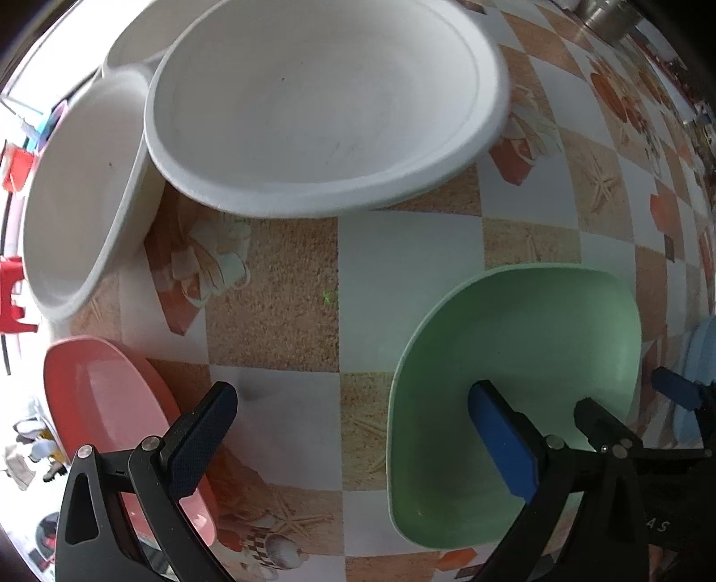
camera-to-point at x=207, y=438 distance ... 3.3 in
camera-to-point at x=535, y=113 distance ... 4.4 in
the point at x=183, y=475 or the point at x=528, y=196 nearer camera ... the point at x=183, y=475
sensor-to-point at x=302, y=459 distance ... 5.2 in
the point at x=541, y=304 depth ... 4.7 in
measured depth of the point at x=453, y=199 ... 4.7 in
